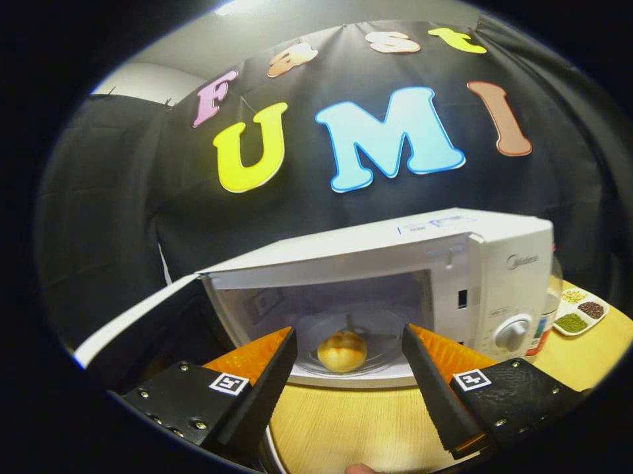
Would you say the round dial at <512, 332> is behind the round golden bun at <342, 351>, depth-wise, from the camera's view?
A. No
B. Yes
A. No
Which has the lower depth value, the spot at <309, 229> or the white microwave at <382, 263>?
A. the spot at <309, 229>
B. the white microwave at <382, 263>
B. the white microwave at <382, 263>
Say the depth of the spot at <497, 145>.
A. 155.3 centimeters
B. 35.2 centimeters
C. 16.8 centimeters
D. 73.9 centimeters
B. 35.2 centimeters
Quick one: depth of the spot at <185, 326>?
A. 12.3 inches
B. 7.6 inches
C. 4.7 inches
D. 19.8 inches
B. 7.6 inches
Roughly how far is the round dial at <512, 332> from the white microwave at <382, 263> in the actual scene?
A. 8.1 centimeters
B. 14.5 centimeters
B. 14.5 centimeters
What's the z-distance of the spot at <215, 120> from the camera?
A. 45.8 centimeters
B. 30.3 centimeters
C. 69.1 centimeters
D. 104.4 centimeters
C. 69.1 centimeters
